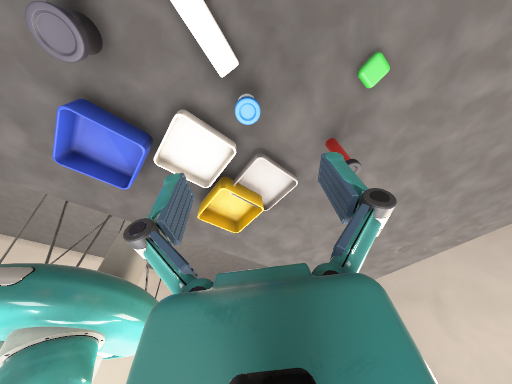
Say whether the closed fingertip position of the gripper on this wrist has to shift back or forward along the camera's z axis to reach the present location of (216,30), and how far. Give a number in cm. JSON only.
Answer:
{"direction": "forward", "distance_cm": 4.7}

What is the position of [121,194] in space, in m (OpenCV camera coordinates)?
(-0.240, 0.004, 0.326)

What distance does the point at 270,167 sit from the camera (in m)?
0.30

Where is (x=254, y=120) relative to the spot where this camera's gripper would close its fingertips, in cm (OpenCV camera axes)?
(0.0, -7.5, 8.6)

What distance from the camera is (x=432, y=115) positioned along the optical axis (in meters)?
0.27

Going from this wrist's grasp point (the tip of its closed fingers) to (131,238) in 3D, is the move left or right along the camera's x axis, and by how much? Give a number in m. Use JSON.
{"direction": "left", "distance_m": 0.059}

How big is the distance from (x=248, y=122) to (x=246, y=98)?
27 millimetres

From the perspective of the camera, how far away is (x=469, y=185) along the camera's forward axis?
0.37 m

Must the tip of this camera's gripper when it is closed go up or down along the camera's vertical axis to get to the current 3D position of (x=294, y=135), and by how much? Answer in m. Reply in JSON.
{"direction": "up", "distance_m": 0.073}

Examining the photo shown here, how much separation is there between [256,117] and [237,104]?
2.6cm

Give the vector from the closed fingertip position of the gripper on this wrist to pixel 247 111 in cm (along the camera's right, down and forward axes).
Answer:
(-0.8, -8.3, 8.0)

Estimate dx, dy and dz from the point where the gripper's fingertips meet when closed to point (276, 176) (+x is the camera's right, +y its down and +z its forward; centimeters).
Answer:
(3.7, -1.5, 18.1)

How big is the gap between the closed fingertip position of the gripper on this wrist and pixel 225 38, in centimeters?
16.3

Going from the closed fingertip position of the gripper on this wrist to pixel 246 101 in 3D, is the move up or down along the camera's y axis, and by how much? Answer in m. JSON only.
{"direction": "up", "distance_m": 0.091}

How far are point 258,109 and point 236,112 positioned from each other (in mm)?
26

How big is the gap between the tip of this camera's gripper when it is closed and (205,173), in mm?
187

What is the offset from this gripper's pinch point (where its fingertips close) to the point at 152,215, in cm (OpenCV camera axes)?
(-5.5, 2.5, -3.6)

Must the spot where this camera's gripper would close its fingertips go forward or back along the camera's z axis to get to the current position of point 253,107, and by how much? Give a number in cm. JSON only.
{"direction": "forward", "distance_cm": 7.7}

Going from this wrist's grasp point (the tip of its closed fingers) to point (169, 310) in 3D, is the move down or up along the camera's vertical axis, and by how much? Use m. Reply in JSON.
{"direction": "down", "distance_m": 0.045}

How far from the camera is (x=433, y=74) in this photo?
0.23m
